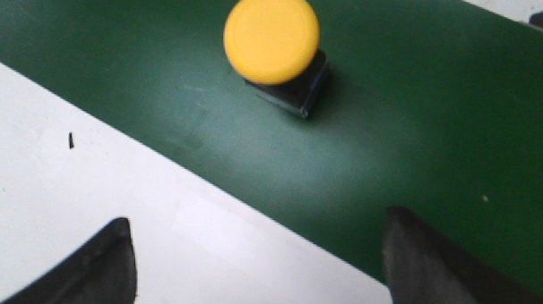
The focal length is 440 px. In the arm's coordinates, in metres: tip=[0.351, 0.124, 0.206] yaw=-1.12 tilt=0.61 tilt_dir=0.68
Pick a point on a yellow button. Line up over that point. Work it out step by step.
Yellow button: pixel (271, 27)
Going straight down, the gripper lands at: (300, 239)
Error right in the picture ≈ 0.000 m
Error up in the picture ≈ 0.074 m
Picture right, in the arm's axes = (cos(yaw), sin(yaw)) = (cos(-1.12), sin(-1.12)) = (0.436, -0.900)
Picture up, in the arm's axes = (-sin(yaw), cos(yaw)) = (0.900, 0.436)
Move = error right × picture right + error up × picture up = 0.000 × (0.436, -0.900) + 0.074 × (0.900, 0.436) = (0.067, 0.032) m
Goal = tip + move = (0.351, 0.124) + (0.067, 0.032) = (0.418, 0.156) m
Length of the move = √(0.067² + 0.032²) = 0.074 m
Lined up already (within 0.02 m)? 0.074 ≥ 0.02, so no
